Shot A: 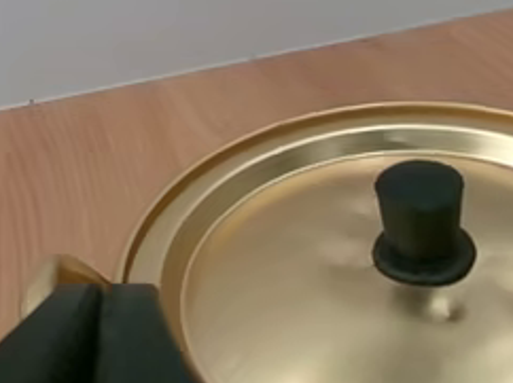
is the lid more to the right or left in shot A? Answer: Right.
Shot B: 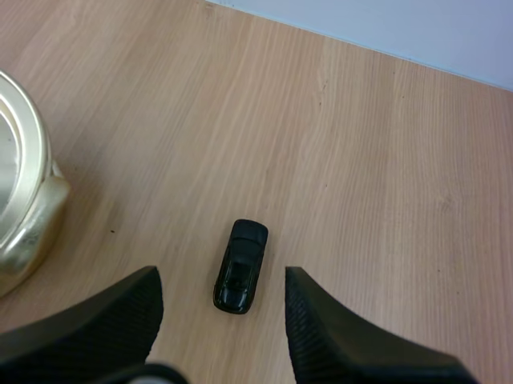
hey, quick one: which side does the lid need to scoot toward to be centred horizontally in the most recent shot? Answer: Right.
